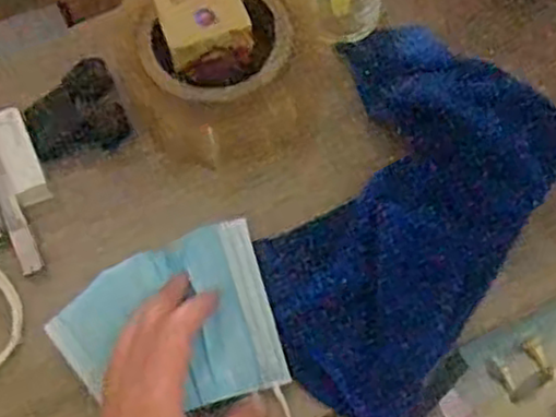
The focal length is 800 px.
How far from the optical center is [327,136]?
50.6cm

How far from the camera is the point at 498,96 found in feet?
1.517

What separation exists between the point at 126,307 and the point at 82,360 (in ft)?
0.120

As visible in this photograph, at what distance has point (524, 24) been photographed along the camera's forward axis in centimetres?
60.6

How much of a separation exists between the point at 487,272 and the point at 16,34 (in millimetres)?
767

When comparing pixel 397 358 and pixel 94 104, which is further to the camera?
pixel 94 104

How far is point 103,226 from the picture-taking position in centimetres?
48.8

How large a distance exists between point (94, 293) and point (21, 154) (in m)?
0.102

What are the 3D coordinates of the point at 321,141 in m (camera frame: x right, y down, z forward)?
(0.028, -0.043, 0.504)

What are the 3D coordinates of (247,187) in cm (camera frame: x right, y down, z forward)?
(-1.9, -1.3, 49.2)

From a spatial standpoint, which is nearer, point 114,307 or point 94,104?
point 114,307

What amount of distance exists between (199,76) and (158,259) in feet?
0.359

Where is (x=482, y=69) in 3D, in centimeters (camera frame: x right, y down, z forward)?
(12.0, -8.2, 46.3)

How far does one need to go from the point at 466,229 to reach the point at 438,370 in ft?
0.270

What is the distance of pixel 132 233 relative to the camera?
0.488m

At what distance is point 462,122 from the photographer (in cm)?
46.4

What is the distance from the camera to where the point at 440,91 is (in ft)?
1.521

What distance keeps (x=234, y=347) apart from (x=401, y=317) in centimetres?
9.7

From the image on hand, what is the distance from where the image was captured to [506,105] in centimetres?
46.2

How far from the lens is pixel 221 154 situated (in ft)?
1.600

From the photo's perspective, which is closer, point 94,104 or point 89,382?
point 89,382
